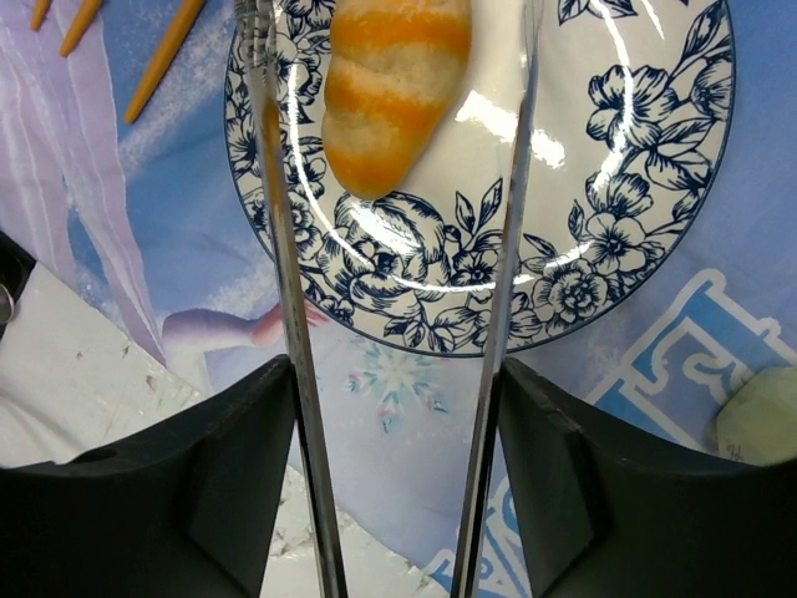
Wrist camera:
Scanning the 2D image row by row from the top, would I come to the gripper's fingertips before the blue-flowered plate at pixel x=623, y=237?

No.

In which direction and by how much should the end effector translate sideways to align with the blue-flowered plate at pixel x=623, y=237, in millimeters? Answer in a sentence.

Lining my fingers up with the blue-flowered plate at pixel x=623, y=237 takes a sideways move of 99 mm to the right.

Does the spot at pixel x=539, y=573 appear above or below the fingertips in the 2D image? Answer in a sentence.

The spot at pixel x=539, y=573 appears below the fingertips in the 2D image.

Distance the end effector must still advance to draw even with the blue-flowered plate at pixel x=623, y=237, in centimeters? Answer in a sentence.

To be level with the blue-flowered plate at pixel x=623, y=237, the gripper must still advance 7.7 cm.

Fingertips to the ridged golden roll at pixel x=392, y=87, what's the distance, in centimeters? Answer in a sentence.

The ridged golden roll at pixel x=392, y=87 is located 11.4 cm from the end effector's fingertips.

